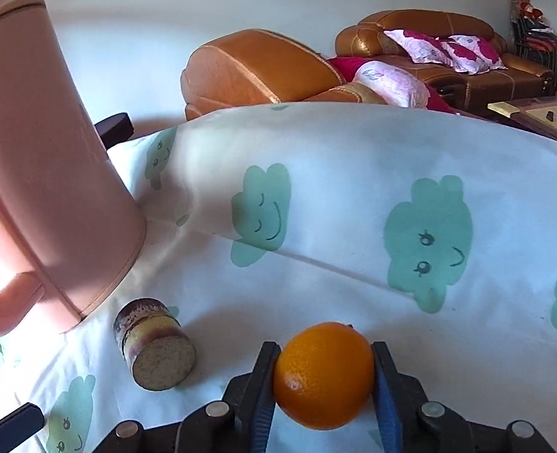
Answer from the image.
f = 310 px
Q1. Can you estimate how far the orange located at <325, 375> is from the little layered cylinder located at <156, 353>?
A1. Around 7.5 cm.

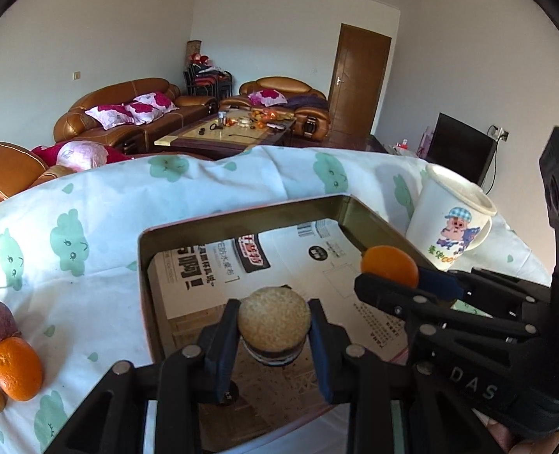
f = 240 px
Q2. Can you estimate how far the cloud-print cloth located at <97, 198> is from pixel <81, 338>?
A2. Around 12.2 cm.

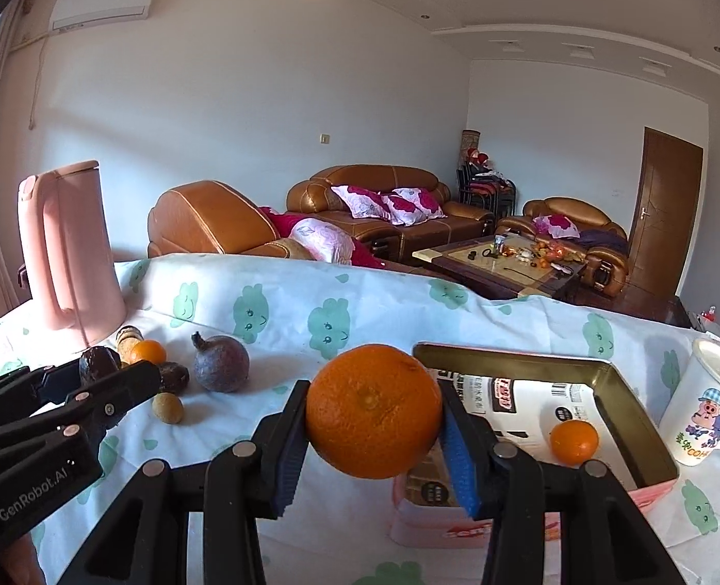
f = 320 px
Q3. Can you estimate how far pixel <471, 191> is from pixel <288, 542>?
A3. Around 416.2 cm.

